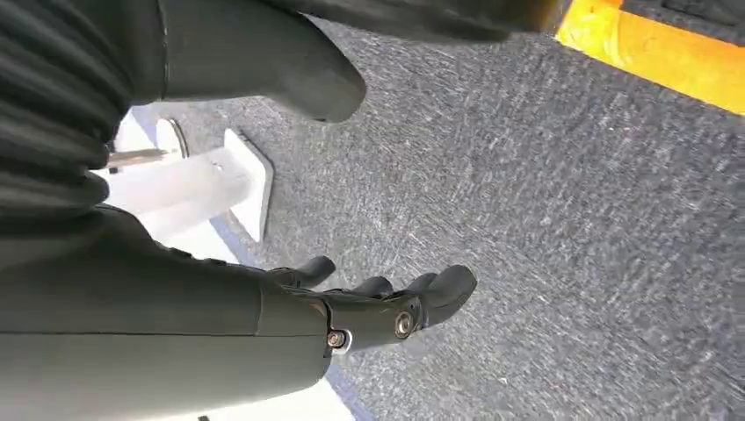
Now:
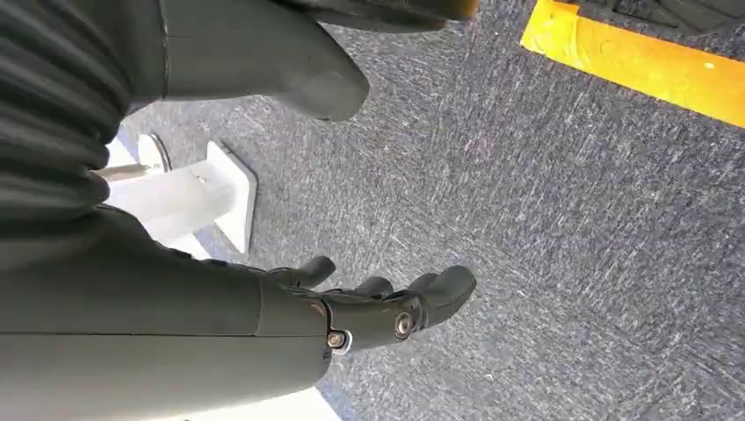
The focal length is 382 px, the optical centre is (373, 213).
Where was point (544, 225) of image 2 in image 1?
[570, 231]
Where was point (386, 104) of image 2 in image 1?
[408, 98]
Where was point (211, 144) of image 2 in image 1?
[228, 131]
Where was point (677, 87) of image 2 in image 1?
[729, 90]
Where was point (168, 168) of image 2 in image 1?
[185, 154]
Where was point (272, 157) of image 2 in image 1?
[290, 147]
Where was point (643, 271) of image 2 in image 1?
[676, 284]
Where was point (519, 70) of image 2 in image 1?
[553, 67]
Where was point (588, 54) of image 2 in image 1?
[630, 52]
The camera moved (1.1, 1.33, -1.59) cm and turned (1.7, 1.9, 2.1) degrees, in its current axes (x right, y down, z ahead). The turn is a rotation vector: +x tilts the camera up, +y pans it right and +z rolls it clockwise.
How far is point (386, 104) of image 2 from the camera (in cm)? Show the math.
Match in image 1: (408, 98)
Lens distortion: small
Without the rotation = (408, 98) rotated by (-1.7, -1.9, -2.1) degrees = (391, 110)
Parallax in y = 110 - 104 = 6 px, too small to triangulate
Depth: about 74.7 cm
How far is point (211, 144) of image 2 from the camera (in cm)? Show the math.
Match in image 1: (228, 131)
Lens distortion: small
Without the rotation = (228, 131) rotated by (-1.7, -1.9, -2.1) degrees = (211, 147)
Parallax in y = 147 - 144 = 3 px, too small to triangulate
Depth: about 121.6 cm
